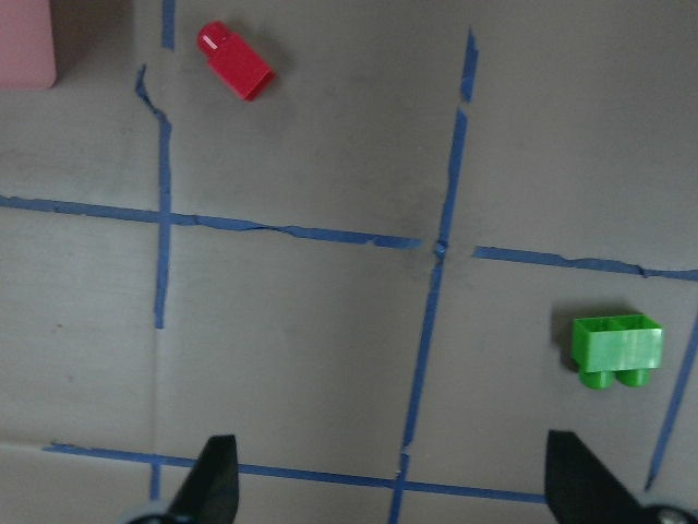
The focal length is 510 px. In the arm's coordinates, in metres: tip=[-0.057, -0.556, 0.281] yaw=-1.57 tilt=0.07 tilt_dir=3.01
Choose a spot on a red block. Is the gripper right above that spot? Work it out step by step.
Red block: pixel (233, 60)
Spot straight below the gripper: (368, 269)
Gap right in the picture ≈ -0.096 m
Gap up in the picture ≈ 0.165 m
Picture right, in the arm's axes = (cos(yaw), sin(yaw)) = (cos(-1.57), sin(-1.57)) = (0.001, -1.000)
Picture up, in the arm's axes = (-sin(yaw), cos(yaw)) = (1.000, 0.001)
Move = gap right × picture right + gap up × picture up = -0.096 × (0.001, -1.000) + 0.165 × (1.000, 0.001) = (0.165, 0.096) m
Target = tip + move = (-0.057, -0.556) + (0.165, 0.096) = (0.108, -0.460) m
Length of the move = √(0.165² + 0.096²) = 0.191 m
Lined up (within 0.02 m)? 0.191 ≥ 0.02, so no
